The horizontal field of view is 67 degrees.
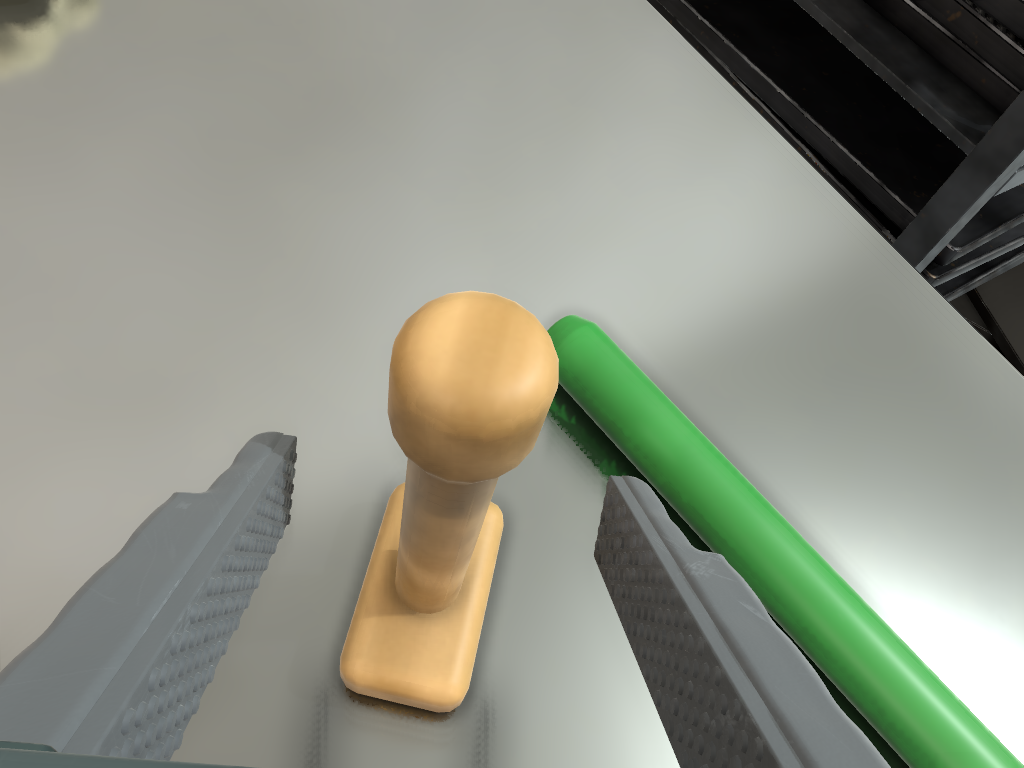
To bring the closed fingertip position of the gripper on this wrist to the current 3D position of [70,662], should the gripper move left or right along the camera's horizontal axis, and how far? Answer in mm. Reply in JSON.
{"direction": "left", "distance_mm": 39}

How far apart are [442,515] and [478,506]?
0.01 metres

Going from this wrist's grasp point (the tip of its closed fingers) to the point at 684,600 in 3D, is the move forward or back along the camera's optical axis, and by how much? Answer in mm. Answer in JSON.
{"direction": "back", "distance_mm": 63}

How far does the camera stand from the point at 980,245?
899 mm

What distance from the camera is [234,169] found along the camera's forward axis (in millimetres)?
440

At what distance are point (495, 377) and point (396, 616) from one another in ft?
0.54

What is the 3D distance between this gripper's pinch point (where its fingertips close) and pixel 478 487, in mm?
9

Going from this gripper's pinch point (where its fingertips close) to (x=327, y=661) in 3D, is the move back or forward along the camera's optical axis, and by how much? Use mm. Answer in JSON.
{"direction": "forward", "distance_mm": 106}

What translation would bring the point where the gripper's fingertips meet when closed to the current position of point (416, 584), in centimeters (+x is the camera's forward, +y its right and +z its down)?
(6.5, -1.7, 4.0)

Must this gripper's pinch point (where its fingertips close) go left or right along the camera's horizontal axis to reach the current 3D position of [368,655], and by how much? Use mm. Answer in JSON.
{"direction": "left", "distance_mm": 37}

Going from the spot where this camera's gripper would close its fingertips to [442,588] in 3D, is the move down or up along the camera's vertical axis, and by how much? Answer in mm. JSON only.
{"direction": "down", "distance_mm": 42}

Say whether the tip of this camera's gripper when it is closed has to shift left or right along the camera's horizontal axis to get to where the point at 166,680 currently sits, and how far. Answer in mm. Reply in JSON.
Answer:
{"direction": "left", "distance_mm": 31}

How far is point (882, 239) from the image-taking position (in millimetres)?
496

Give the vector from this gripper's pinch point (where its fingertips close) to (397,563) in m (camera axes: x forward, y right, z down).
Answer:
(0.075, -0.025, 0.035)

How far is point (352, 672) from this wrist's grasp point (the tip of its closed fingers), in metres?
0.12

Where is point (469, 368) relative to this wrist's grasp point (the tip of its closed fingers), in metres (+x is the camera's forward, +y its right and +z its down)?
(-0.043, 0.007, -0.033)

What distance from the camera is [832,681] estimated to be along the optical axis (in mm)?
328

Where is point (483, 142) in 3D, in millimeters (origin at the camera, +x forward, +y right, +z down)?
(484, -18, -151)

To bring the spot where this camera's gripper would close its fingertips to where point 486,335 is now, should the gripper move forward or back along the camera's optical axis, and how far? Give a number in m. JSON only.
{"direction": "back", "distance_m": 0.038}
